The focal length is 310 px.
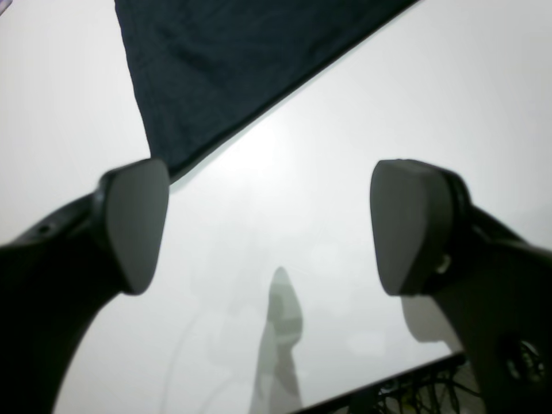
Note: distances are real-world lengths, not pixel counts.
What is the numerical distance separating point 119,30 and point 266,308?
330 mm

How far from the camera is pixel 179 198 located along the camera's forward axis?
225mm

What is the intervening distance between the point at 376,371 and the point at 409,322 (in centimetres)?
2.7

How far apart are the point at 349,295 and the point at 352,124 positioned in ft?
0.307

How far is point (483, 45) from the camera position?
154 mm

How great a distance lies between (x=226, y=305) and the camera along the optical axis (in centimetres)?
18.4

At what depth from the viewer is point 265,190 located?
19.2 centimetres

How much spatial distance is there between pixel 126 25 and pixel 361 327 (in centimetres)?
35.9

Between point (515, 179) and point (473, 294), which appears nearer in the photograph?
point (473, 294)

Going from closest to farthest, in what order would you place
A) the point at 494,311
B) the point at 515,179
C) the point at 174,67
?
1. the point at 494,311
2. the point at 515,179
3. the point at 174,67

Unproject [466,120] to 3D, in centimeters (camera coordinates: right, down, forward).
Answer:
(9.2, -4.2, 15.0)

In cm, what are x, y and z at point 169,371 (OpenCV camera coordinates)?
(-6.5, 10.1, 19.0)

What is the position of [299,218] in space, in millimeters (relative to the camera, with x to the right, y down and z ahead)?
(13, 7, 176)

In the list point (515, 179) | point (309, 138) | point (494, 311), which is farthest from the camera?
point (309, 138)

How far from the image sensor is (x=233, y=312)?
180 mm

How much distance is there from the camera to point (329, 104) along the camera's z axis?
0.187m

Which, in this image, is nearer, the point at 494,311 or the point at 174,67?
the point at 494,311

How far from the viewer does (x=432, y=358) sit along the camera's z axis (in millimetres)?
128

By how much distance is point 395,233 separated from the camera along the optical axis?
0.255 feet

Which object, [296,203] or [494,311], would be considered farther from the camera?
[296,203]

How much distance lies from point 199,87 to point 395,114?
14.6 cm

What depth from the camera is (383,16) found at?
0.183 m

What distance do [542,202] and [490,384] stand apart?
100 mm
